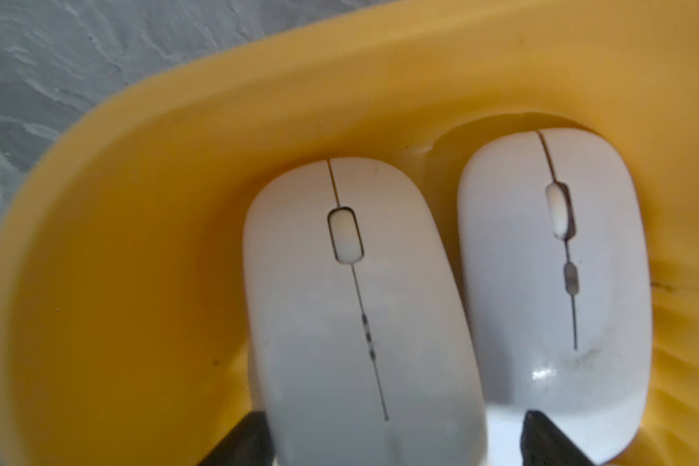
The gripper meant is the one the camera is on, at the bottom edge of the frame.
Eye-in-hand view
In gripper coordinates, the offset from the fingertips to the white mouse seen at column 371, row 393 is 0.7 cm to the left, 1.9 cm up and 0.3 cm back.
